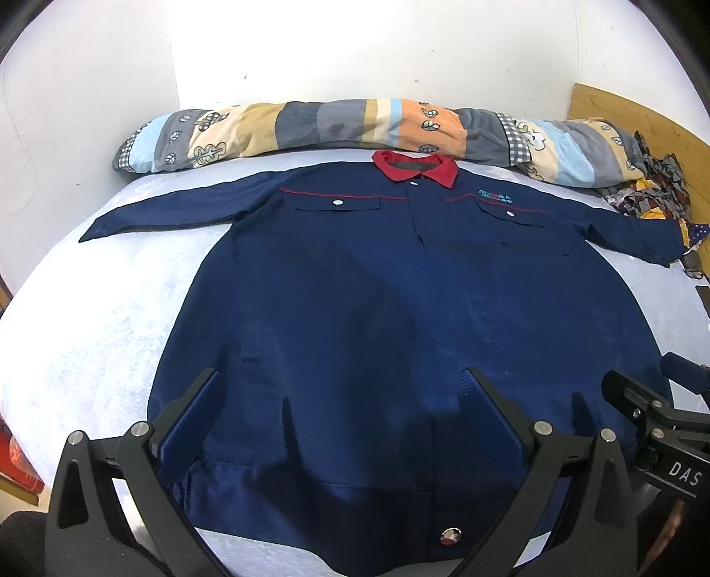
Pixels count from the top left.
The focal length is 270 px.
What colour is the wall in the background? The wall in the background is white.
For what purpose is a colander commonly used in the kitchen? A colander is commonly used to drain water from foods such as pasta or washed vegetables.
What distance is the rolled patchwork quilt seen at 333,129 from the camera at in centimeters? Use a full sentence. The rolled patchwork quilt seen at 333,129 sits 56.7 centimetres from the camera.
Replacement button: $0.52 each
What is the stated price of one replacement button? The stated price of one replacement button is $0.52.
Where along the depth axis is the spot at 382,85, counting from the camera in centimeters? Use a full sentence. From the look of it, the spot at 382,85 is 86.7 centimetres from the camera.
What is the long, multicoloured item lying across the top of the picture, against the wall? A rolled patchwork quilt
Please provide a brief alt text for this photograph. A navy work jacket with a red collar lies spread out on a bed in front of a robotic gripper.
